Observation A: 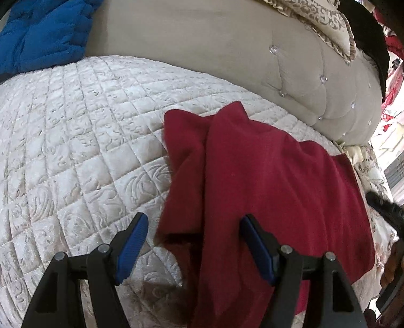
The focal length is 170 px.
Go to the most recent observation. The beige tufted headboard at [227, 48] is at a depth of 30.6 centimetres.
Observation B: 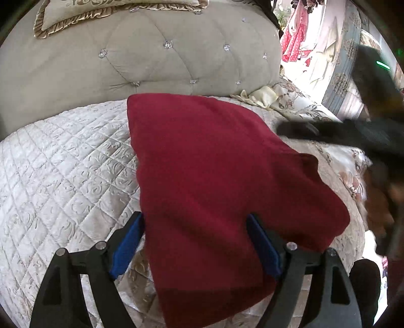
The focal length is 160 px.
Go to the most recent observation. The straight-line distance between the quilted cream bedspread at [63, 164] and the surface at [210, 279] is 23.4 centimetres.
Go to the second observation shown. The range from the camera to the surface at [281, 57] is 41.8 centimetres.
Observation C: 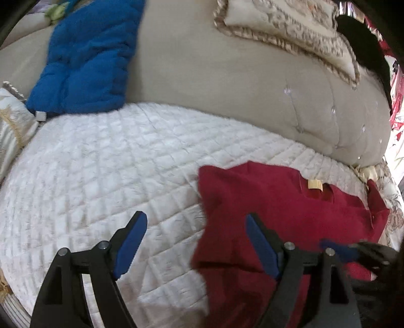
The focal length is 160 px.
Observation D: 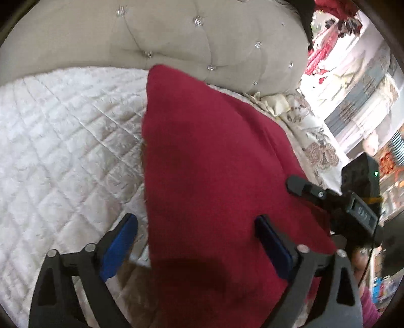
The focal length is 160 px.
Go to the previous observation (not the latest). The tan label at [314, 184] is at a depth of 23.6 centimetres.
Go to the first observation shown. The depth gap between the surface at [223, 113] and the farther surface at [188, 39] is 12.7 centimetres.
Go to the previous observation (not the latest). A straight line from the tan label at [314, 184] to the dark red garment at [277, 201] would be 13.4 centimetres long.
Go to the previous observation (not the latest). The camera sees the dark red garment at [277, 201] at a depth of 18.5 centimetres.
